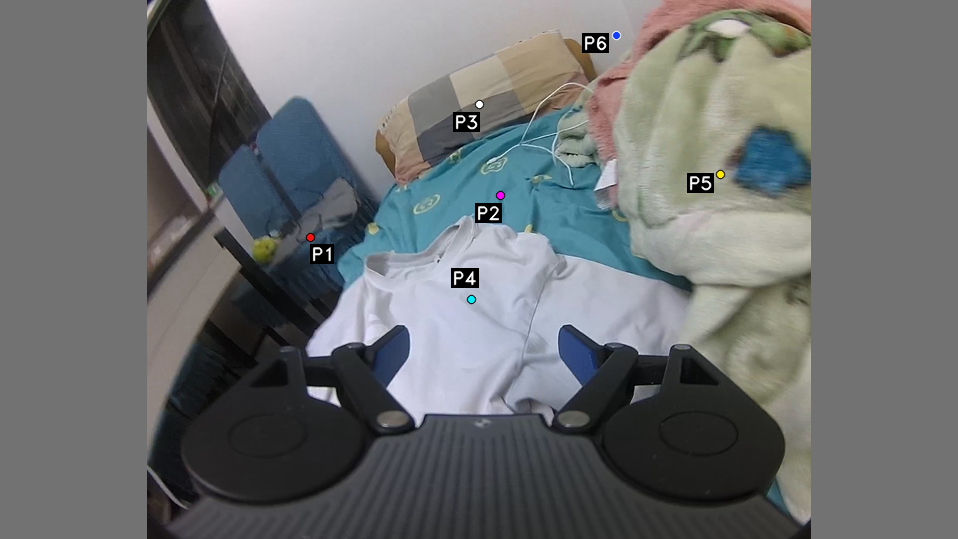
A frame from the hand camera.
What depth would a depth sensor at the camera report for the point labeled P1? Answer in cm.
97.0 centimetres
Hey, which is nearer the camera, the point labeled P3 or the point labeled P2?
the point labeled P2
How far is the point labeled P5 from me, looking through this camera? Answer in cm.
15.3 centimetres
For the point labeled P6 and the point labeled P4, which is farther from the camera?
the point labeled P6
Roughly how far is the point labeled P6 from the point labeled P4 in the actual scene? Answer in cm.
116.9 centimetres
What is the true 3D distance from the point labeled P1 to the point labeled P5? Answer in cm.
112.2 centimetres
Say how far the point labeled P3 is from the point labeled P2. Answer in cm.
42.8 centimetres
